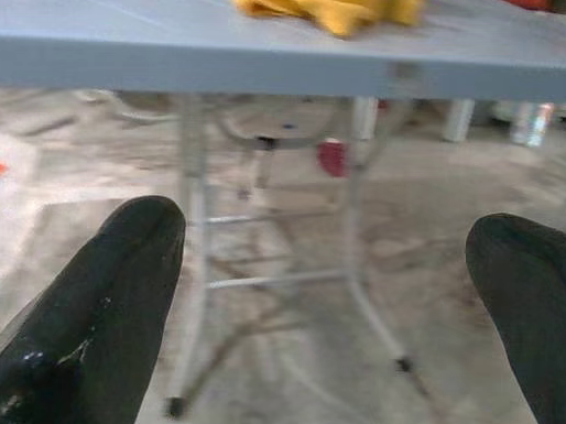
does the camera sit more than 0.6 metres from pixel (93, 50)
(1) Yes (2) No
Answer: (2)
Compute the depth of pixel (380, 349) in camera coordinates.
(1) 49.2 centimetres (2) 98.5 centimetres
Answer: (2)
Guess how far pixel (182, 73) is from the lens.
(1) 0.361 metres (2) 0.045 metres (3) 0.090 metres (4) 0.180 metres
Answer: (1)
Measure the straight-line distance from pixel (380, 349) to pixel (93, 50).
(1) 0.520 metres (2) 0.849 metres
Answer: (2)
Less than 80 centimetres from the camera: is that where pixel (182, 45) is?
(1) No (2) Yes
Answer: (2)
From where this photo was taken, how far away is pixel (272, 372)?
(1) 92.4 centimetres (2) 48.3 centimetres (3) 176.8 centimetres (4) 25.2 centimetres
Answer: (1)
